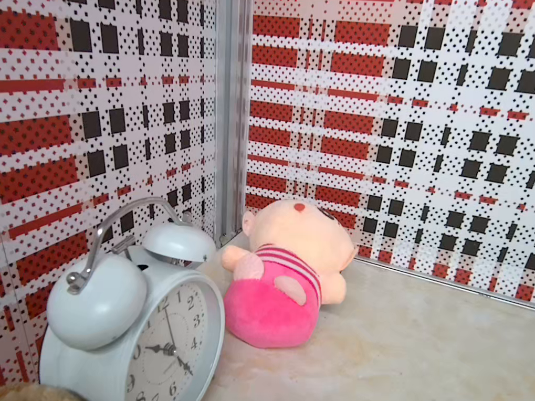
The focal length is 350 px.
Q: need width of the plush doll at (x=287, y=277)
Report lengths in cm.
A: Roughly 11.1 cm.
